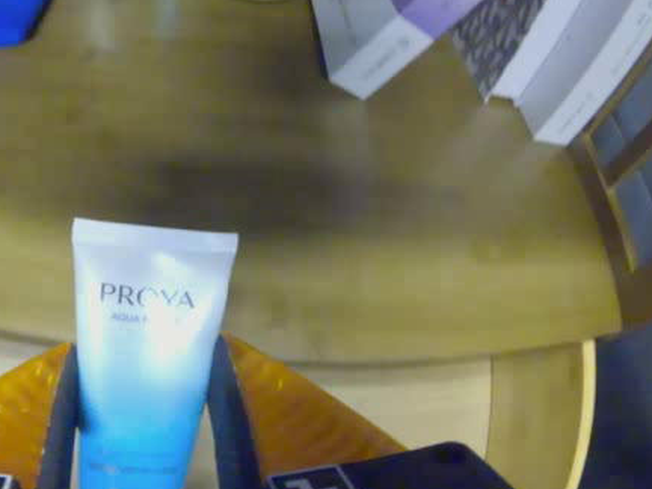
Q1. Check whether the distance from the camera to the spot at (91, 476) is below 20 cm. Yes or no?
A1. Yes

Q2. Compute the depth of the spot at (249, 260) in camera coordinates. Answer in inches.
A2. 8.6 in

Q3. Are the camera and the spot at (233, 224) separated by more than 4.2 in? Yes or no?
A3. Yes

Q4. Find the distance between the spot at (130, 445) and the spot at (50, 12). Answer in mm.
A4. 315 mm

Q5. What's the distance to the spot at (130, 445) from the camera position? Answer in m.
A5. 0.121 m

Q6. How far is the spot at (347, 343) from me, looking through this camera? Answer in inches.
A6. 8.5 in

